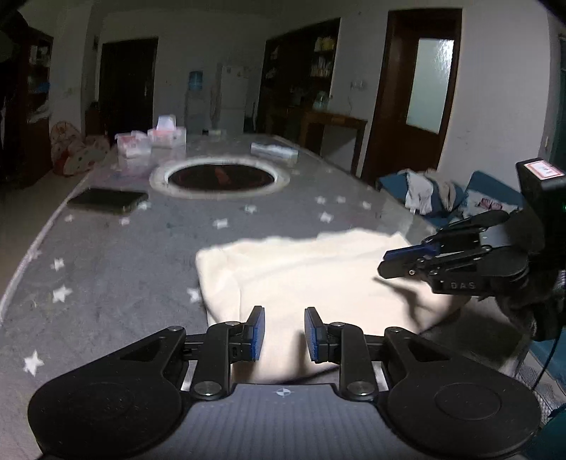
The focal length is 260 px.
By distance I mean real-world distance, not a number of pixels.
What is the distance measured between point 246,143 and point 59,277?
2.702ft

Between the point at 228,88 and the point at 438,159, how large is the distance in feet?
11.94

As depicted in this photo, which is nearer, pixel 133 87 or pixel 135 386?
pixel 135 386

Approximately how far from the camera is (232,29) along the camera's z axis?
3.52m

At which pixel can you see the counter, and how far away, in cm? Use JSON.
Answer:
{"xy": [117, 269], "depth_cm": 25.1}

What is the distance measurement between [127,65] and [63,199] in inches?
120.80

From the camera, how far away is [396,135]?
237.1 cm

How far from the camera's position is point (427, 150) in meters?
2.08

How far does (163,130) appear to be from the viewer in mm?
762

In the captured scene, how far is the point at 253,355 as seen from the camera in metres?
0.10

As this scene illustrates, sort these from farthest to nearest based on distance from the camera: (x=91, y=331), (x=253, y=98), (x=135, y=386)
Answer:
(x=253, y=98) → (x=91, y=331) → (x=135, y=386)

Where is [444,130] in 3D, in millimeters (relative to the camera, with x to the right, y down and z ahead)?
(1270, -945, 1655)

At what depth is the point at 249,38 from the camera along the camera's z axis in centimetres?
373.6

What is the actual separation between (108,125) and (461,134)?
5064mm

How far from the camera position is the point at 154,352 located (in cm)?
8.0

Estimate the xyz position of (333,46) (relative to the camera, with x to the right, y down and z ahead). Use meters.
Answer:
(0.619, -2.570, 2.563)

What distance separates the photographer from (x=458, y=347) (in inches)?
8.34

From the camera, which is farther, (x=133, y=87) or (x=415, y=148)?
(x=133, y=87)
